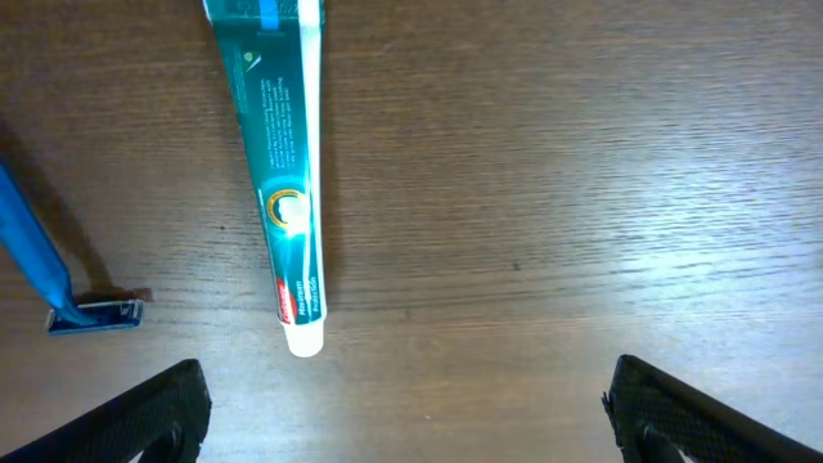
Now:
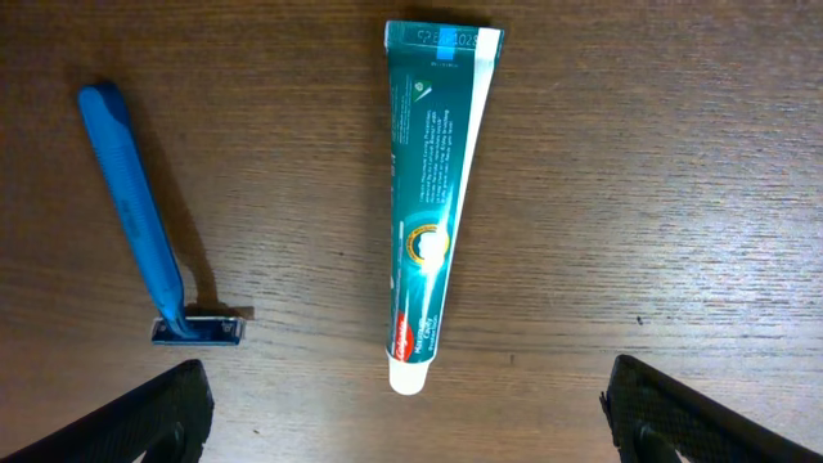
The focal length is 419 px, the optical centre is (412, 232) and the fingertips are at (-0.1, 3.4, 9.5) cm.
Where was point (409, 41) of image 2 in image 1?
[231, 13]
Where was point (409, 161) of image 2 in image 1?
[253, 129]
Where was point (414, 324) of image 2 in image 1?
[293, 287]
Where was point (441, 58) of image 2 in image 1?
[266, 28]
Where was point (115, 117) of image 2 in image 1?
out of view
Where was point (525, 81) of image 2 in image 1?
[357, 45]
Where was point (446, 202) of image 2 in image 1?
[298, 166]
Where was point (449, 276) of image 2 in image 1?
[322, 238]
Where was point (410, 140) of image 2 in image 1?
[250, 109]
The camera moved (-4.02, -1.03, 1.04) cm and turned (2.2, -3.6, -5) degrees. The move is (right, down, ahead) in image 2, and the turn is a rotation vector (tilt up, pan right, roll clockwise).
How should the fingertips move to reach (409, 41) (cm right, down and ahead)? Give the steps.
In image 1: (231, 13)
Lens distortion: small
Without the rotation = (231, 13) rotated by (-2.2, 3.6, 5) degrees = (283, 25)
Parallax in x = 283 - 409 = -126 px
Pixels from centre = 283 - 412 = -129 px
Depth = (focal length × move right - pixels from centre × move ahead) / parallax = (419 × (-4.02) - (-129) × 1.04) / (-126) = (-1684.38 - (-134.16)) / (-126) = -1550.22 / (-126) = 12.3 cm
Right of the camera = (x - centre x) × depth / focal length = (409 - 412) × 12.3 / 419 = -0.1 cm
Down from the camera = (y - centre y) × depth / focal length = (41 - 232) × 12.3 / 419 = -5.6 cm
From the fingertips = (right, down, depth) - fingertips = (-0.1, -5.6, 12.3) - (-0.1, 3.4, 9.5) = (0.0, -9.0, 2.8) cm
Would the fingertips close on that exact spot? no
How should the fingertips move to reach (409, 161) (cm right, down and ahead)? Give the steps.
In image 1: (253, 129)
Lens distortion: small
Without the rotation = (253, 129) rotated by (-2.2, 3.6, 5) degrees = (292, 136)
Parallax in x = 292 - 409 = -117 px
Pixels from centre = 292 - 412 = -120 px
Depth = (focal length × move right - pixels from centre × move ahead) / parallax = (419 × (-4.02) - (-120) × 1.04) / (-117) = (-1684.38 - (-124.8)) / (-117) = -1559.58 / (-117) = 13.3 cm
Right of the camera = (x - centre x) × depth / focal length = (409 - 412) × 13.3 / 419 = -0.1 cm
Down from the camera = (y - centre y) × depth / focal length = (161 - 232) × 13.3 / 419 = -2.3 cm
From the fingertips = (right, down, depth) - fingertips = (-0.1, -2.3, 13.3) - (-0.1, 3.4, 9.5) = (0.0, -5.7, 3.8) cm
Would the fingertips close on that exact spot? no
